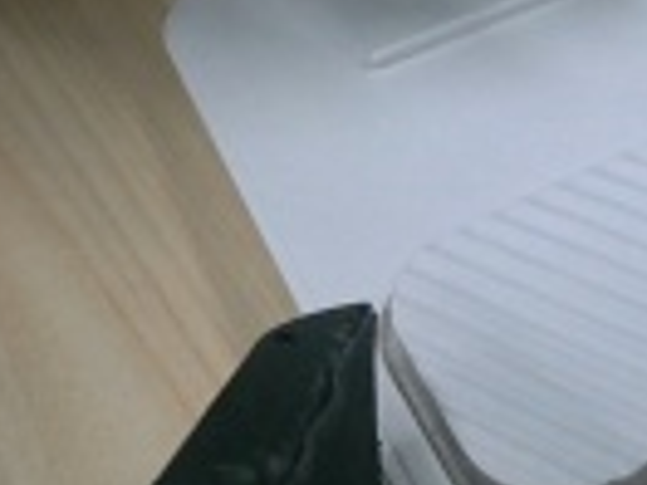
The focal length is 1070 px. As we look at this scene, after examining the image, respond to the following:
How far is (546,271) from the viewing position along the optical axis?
4.15 inches

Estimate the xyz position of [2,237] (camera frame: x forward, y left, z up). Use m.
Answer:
(0.167, 0.045, 0.000)

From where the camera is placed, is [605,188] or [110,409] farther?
[110,409]

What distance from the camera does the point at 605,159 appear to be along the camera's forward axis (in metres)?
0.118

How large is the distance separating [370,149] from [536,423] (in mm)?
62

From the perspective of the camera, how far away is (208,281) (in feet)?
0.500

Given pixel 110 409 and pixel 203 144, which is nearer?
pixel 110 409

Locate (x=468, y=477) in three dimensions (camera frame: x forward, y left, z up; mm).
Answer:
(93, -13, -21)

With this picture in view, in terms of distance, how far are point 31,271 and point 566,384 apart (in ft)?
0.297

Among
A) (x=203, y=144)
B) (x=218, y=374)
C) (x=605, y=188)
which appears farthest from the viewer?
(x=203, y=144)

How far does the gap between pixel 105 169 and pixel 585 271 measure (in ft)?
0.295

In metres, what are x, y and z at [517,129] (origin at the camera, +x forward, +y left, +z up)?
(0.140, -0.026, 0.015)

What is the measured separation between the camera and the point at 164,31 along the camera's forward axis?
185 mm

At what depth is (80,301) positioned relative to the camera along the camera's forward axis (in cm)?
15.5

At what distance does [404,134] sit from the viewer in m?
0.147

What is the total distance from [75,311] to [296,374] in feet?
0.260

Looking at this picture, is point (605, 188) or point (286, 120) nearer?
point (605, 188)

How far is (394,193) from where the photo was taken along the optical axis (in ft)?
0.450

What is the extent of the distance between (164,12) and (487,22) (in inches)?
2.41

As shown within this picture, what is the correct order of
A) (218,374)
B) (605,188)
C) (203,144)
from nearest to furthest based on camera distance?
(605,188) < (218,374) < (203,144)

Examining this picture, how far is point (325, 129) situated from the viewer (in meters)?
0.153

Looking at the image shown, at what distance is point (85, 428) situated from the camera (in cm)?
14.1

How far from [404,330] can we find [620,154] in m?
0.035
